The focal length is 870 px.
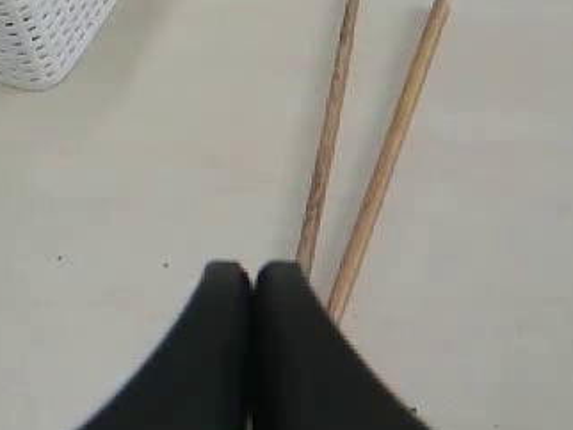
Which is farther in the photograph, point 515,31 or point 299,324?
point 515,31

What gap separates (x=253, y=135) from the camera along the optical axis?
0.415 meters

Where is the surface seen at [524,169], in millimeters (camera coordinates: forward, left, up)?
(404, -106, 21)

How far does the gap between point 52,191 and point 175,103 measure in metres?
0.073

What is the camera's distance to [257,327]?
0.324 feet

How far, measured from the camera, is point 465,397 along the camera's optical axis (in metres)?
0.358

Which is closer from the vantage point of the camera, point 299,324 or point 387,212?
point 299,324

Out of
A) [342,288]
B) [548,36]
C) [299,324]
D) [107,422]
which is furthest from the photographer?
[548,36]

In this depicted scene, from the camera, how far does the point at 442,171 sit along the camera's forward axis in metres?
0.404

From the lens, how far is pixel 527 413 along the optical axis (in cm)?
35.4

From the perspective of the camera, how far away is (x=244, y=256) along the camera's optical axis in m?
0.386

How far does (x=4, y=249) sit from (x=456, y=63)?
0.232 meters

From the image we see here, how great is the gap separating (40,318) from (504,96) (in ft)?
0.774

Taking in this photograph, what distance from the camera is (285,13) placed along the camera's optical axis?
449 mm

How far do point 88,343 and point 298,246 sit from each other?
0.098 m

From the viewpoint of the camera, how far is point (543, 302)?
1.229 feet

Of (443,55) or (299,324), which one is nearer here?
(299,324)

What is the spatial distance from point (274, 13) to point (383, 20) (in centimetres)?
5.6

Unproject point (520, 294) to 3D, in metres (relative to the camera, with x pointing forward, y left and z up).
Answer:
(0.376, -0.096, -0.032)

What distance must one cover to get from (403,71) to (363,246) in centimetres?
9.8

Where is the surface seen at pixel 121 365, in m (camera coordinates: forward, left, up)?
(0.365, 0.067, -0.061)

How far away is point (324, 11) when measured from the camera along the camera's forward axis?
44.9 centimetres

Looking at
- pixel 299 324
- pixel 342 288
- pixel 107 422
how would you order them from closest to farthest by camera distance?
pixel 107 422 < pixel 299 324 < pixel 342 288
